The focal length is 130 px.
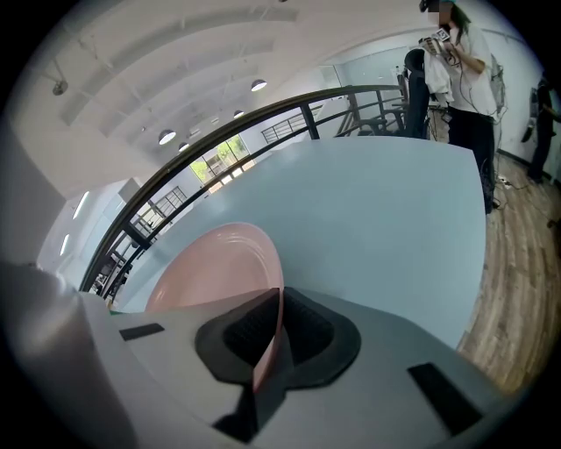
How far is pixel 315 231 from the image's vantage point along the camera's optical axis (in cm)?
18.4

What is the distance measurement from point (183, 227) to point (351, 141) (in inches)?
27.79

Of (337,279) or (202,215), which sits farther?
(202,215)

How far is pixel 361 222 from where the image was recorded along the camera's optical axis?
159 millimetres

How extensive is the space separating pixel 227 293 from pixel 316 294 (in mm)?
117

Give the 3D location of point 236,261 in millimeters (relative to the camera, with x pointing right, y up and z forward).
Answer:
(-66, -55, 181)

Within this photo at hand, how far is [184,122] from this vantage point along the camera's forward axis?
3.851m

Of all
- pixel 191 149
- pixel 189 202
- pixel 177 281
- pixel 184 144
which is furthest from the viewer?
pixel 184 144

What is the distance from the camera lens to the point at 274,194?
0.316 m

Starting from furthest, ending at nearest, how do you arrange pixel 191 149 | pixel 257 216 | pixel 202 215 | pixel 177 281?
1. pixel 191 149
2. pixel 202 215
3. pixel 257 216
4. pixel 177 281

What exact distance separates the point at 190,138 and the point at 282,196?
22.331 feet

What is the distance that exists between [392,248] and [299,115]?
5638 mm

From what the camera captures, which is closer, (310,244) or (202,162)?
(310,244)

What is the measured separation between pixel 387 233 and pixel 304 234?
0.350 ft

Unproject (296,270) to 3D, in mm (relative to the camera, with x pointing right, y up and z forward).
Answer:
(18, -56, 152)

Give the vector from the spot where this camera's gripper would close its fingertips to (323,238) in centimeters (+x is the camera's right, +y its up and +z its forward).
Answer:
(6.1, 3.3, 6.2)

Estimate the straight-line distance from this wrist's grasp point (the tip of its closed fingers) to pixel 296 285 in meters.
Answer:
0.043

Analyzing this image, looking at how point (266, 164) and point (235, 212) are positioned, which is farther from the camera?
point (266, 164)

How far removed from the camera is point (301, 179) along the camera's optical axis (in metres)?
0.316

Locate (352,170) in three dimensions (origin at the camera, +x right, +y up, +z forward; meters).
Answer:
(0.153, 0.114, 0.253)

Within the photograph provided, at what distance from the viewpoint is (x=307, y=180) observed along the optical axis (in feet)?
0.986

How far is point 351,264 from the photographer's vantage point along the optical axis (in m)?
0.128

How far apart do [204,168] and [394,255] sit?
688.9 cm

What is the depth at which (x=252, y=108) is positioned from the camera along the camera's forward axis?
5.077 metres

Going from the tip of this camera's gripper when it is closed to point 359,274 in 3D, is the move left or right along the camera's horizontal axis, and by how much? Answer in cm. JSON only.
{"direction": "right", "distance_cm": 8.6}

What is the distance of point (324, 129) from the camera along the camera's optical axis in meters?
2.515

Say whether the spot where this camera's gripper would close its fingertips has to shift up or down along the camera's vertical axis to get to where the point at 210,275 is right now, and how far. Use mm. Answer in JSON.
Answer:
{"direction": "down", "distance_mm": 29}
